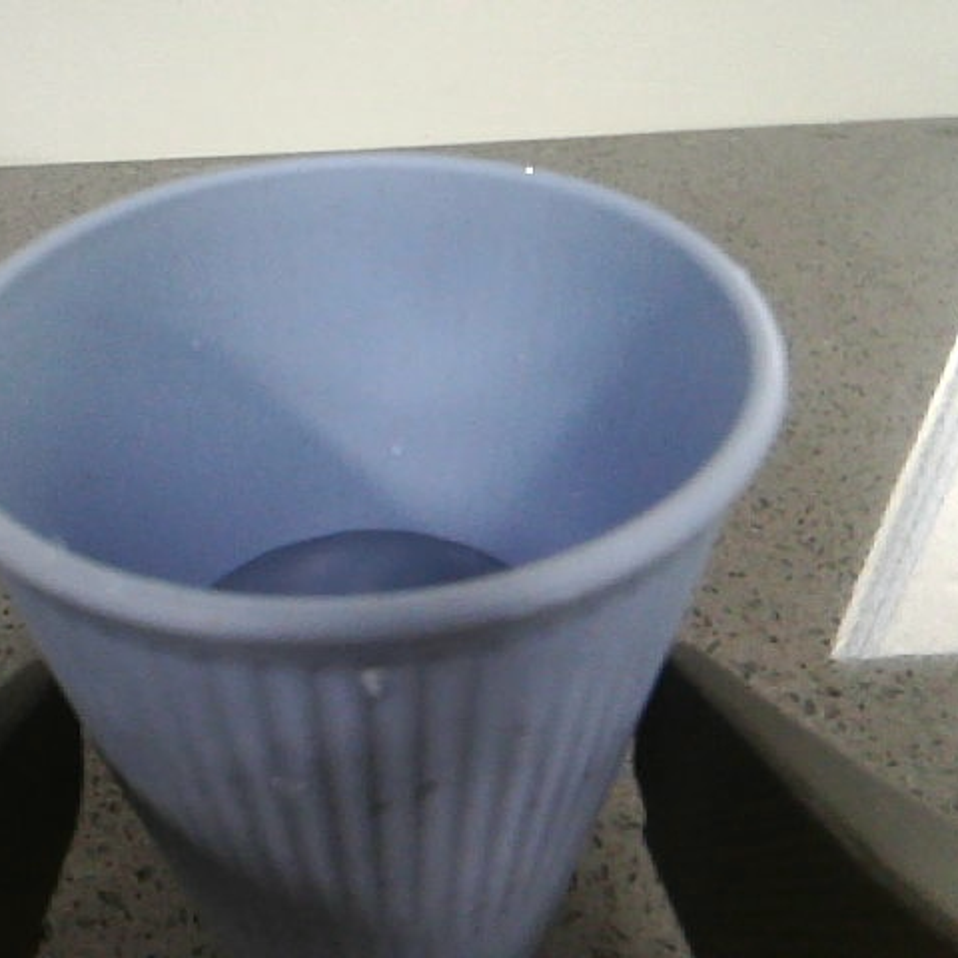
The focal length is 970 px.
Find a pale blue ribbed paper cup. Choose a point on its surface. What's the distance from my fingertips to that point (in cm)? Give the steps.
Where the fingertips would meet: pixel (374, 723), depth ≈ 11.7 cm
Pale blue ribbed paper cup: pixel (491, 358), depth ≈ 11.6 cm
Ahead = object depth - fingertip depth = 11.6 - 11.7 = -0.1 cm
Right of the fingertips ≈ 1.4 cm
Down from the fingertips ≈ -4.4 cm
Distance = √(ahead² + right² + down²) = √((-0.1)² + 1.4² + (-4.4)²) = 4.6 cm
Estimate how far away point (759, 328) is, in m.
0.08
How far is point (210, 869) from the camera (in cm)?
9.0
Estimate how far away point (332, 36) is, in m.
0.36
